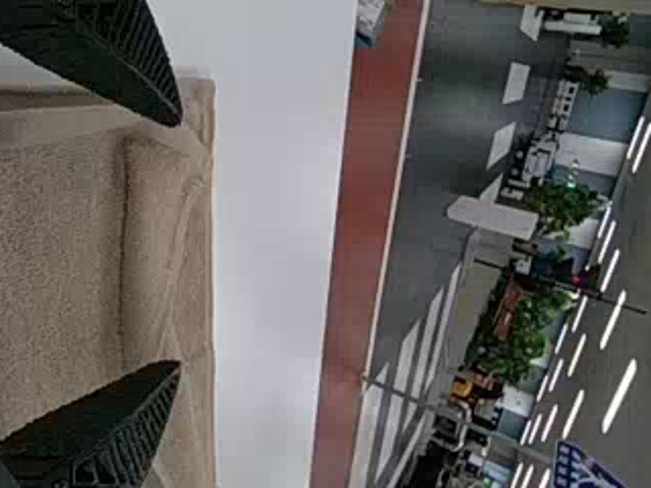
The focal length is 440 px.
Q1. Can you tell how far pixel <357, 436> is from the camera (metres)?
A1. about 4.13 metres

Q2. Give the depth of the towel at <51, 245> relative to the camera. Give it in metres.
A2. about 0.22 metres

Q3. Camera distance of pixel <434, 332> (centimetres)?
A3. about 607 centimetres

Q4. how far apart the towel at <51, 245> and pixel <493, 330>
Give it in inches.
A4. about 470 inches

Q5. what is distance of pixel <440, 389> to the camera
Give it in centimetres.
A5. about 793 centimetres

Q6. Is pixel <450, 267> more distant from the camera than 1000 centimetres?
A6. no

